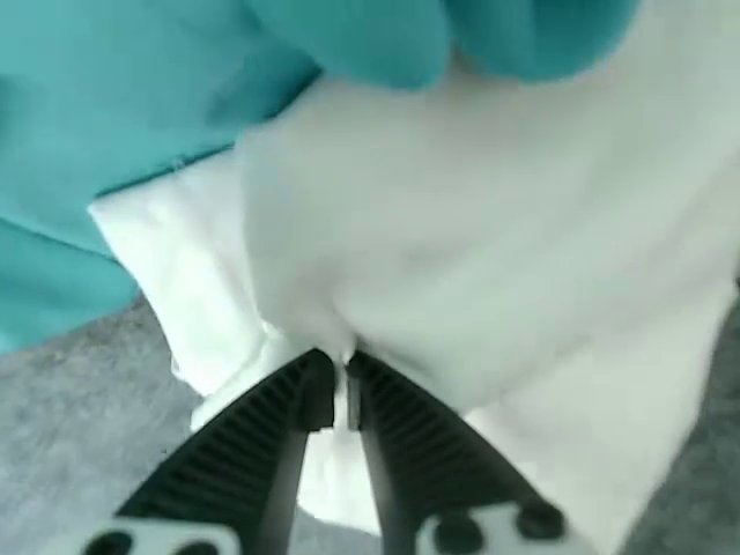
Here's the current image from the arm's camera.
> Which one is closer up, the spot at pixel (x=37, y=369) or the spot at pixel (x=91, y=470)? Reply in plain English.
The spot at pixel (x=37, y=369) is nearer the lens.
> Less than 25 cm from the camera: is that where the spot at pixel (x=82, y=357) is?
Yep
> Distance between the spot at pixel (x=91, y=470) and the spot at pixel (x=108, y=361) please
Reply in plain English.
I get 5.0 cm.
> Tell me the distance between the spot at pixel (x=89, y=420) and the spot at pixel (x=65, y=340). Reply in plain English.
Looks like 3.1 cm.
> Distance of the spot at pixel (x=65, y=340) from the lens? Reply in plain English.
Close to 14.8 cm.
